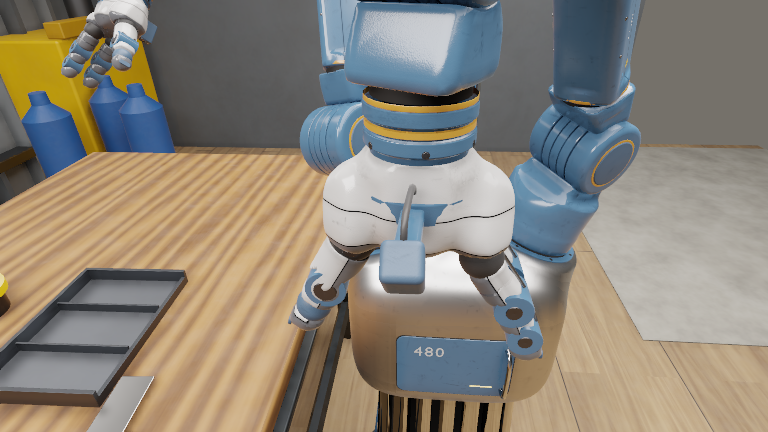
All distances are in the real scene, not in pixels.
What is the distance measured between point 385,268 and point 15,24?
4.090 metres

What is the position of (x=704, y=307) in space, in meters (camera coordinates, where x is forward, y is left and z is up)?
(2.135, -1.566, -0.447)

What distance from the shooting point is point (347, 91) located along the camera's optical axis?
62.7cm

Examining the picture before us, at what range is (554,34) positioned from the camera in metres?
0.490

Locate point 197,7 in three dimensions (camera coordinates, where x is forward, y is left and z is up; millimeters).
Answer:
(3544, 1512, 1690)

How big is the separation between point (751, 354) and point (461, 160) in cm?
236.2

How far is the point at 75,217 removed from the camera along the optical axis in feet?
4.305

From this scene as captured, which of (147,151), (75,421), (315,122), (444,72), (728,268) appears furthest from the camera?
(147,151)

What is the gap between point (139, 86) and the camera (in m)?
2.762

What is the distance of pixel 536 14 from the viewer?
131.97 inches

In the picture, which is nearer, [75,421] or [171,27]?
[75,421]

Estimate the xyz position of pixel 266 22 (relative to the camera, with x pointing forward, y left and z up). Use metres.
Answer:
(3.554, 0.956, 1.574)

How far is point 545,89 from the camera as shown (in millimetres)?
3625

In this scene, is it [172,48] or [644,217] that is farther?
[172,48]

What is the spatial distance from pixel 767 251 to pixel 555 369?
1.703 metres

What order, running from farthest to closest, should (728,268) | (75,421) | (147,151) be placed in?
(147,151)
(728,268)
(75,421)

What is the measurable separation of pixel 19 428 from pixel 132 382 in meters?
0.169

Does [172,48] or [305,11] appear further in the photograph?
[172,48]

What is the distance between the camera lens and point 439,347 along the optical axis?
0.672 meters

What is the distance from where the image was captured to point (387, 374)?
0.722m

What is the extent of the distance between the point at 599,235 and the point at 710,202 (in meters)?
1.017

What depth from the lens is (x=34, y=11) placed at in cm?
328.5

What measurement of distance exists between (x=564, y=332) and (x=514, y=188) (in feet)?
5.249
